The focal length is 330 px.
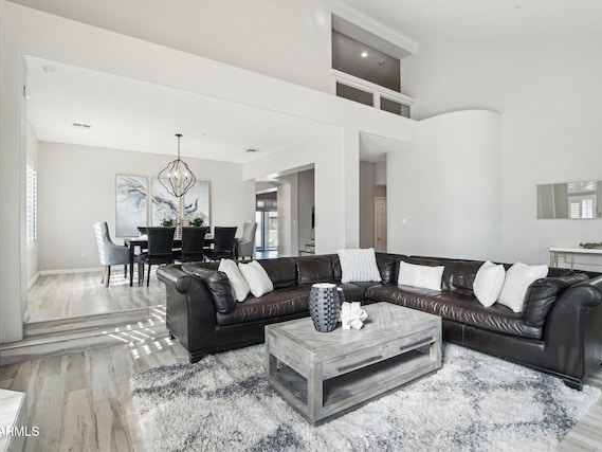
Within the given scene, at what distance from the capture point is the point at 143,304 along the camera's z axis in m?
4.15

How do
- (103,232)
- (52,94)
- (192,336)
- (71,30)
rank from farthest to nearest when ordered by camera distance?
(103,232) → (52,94) → (71,30) → (192,336)

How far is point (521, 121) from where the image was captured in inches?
241

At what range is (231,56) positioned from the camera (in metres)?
4.61

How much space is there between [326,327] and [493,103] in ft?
20.4

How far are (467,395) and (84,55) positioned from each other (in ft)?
15.3

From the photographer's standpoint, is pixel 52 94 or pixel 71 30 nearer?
pixel 71 30

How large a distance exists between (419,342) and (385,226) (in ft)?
22.4

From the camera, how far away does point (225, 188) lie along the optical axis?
28.2ft

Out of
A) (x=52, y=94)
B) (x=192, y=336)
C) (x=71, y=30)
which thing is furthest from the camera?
(x=52, y=94)

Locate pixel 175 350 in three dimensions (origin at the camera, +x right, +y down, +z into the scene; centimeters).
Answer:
(-122, 121, 321)

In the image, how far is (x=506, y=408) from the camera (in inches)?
84.8

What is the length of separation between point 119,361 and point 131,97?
3.18 meters

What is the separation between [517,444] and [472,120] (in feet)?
18.8

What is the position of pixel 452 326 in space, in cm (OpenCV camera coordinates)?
(145, 96, 317)

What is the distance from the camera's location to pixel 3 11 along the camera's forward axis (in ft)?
10.3

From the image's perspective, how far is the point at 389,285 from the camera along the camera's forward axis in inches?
163

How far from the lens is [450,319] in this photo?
126 inches

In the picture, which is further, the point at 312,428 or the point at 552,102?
the point at 552,102

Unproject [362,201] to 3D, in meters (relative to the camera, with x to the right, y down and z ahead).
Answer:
(1.64, -0.65, 8.83)

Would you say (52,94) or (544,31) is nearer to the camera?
(52,94)

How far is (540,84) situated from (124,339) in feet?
24.8

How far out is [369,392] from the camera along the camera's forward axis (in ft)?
7.32
